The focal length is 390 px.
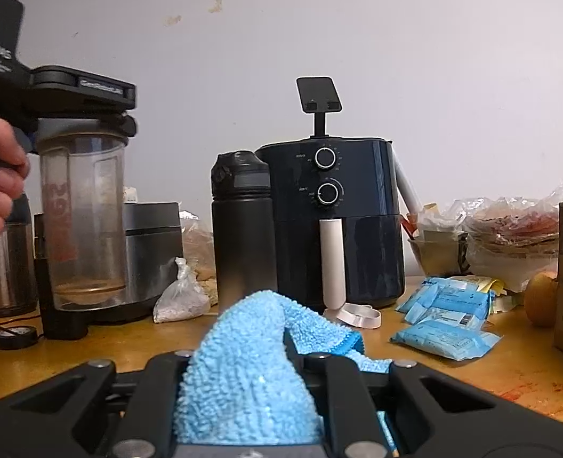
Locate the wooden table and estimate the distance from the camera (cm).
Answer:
(518,387), 30.1 cm

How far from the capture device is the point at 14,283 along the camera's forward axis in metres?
0.676

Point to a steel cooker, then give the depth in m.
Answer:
(150, 249), 0.664 m

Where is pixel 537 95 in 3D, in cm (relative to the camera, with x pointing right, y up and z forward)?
(82.3, 42.5, 101.8)

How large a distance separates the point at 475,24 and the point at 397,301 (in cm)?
94.1

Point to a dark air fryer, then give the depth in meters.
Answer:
(337, 222), 0.584 meters

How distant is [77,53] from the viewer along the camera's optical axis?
113.4cm

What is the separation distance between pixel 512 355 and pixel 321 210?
14.28 inches

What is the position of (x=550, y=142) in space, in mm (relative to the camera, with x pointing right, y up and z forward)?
(856, 276, 1022)

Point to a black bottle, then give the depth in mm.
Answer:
(243,227), 454 mm

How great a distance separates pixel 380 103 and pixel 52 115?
37.99 inches

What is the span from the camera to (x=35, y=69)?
0.219 metres

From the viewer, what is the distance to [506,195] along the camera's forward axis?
104.5cm

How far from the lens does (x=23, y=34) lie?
3.773 ft

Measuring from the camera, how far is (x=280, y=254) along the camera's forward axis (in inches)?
25.70

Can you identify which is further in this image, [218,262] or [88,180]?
[218,262]

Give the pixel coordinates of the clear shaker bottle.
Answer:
[86,216]

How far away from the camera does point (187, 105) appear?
3.641ft

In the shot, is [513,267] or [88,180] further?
[513,267]

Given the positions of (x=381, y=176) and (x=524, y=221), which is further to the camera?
(x=381, y=176)

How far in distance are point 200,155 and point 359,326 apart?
2.430 ft

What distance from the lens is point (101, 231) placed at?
0.323 metres

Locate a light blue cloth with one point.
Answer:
(251,387)
